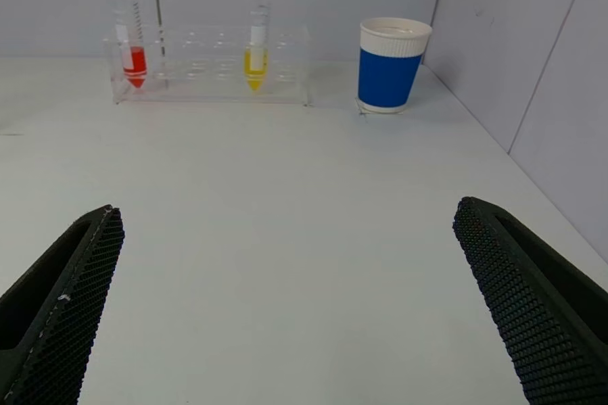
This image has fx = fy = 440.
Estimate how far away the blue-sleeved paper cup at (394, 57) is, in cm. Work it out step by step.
True span ≈ 10.7 cm
Edges: (392, 112), (397, 18)
Apparent span = √((397 - 392)² + (112 - 18)²) = 94 px
Distance = focal length · true span / apparent span = 440 · 10.7 / 94 = 50.1 cm
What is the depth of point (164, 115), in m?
0.505
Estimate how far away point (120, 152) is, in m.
0.435
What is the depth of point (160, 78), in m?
0.559
